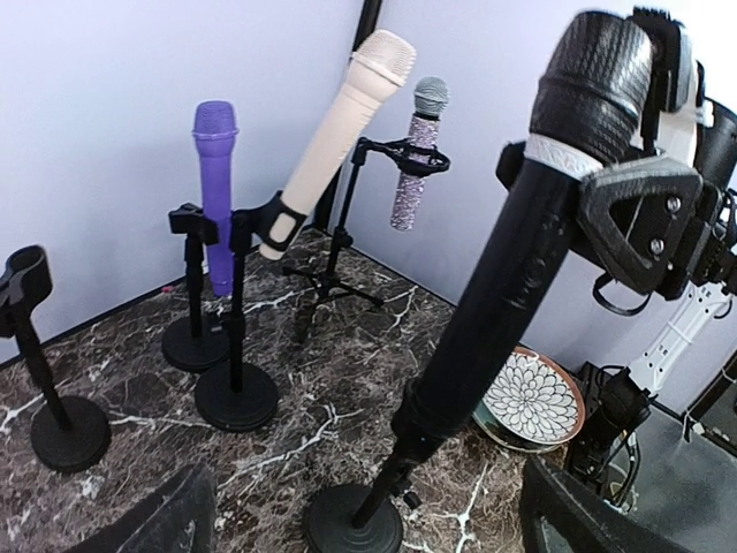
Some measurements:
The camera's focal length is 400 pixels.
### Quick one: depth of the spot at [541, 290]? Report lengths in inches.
5.8

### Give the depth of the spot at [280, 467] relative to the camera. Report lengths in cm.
43.4

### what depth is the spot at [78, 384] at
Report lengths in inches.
17.2

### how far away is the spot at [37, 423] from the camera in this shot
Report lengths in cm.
35.1

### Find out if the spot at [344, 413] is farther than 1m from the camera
no

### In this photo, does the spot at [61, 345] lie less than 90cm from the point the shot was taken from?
yes

